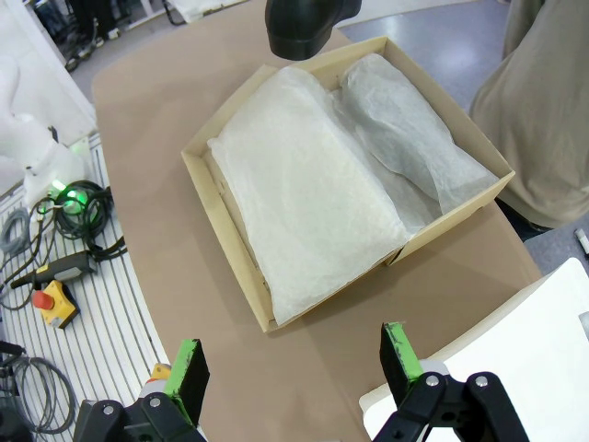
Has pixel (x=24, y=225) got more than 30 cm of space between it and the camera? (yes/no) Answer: Yes
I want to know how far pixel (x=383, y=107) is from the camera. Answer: 48.3 cm
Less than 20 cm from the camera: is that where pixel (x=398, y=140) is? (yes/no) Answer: No
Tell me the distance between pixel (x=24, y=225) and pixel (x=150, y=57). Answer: 56.8 cm
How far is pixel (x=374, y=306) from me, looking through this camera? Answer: 44.3 cm
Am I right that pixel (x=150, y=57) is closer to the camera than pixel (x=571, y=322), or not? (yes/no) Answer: No
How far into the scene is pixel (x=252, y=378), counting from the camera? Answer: 44.6 cm
